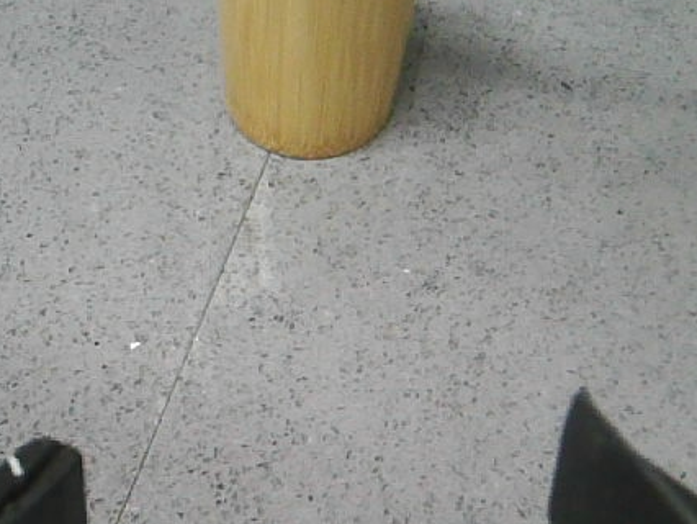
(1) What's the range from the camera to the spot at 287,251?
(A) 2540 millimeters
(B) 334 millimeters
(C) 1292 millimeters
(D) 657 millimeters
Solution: B
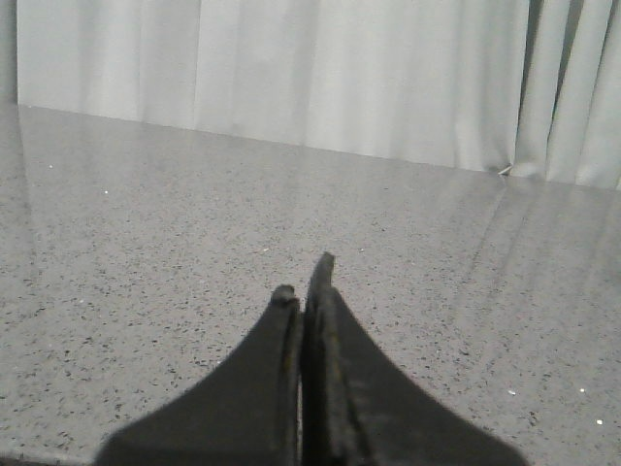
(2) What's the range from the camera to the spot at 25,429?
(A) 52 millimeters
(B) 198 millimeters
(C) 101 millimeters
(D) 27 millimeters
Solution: B
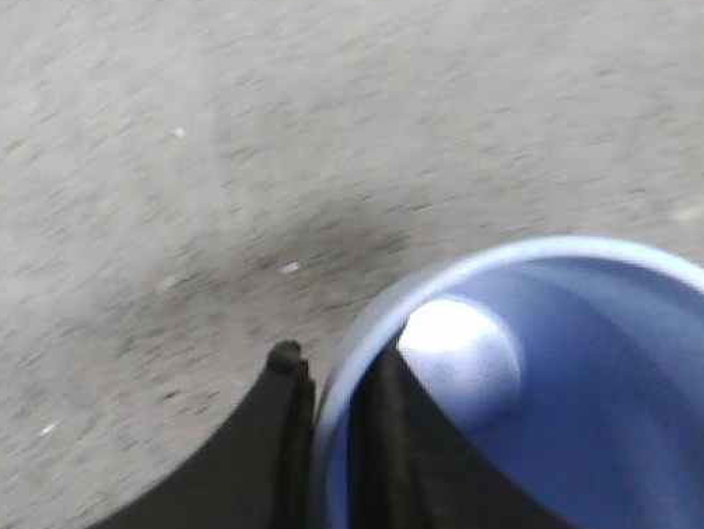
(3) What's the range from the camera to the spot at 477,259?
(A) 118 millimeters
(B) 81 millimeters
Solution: A
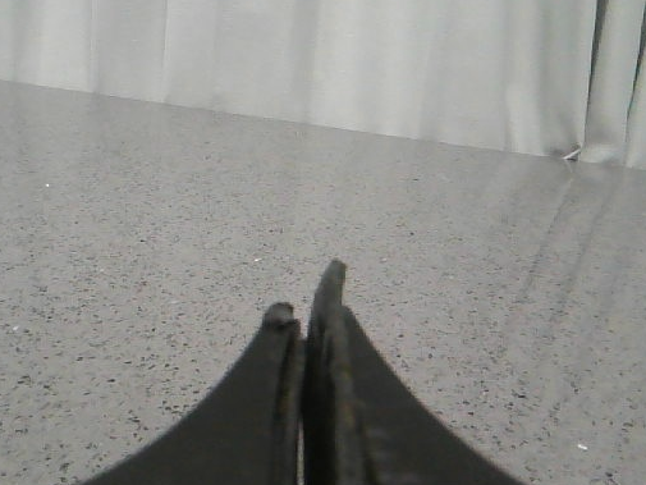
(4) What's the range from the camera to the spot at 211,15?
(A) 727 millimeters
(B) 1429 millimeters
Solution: A
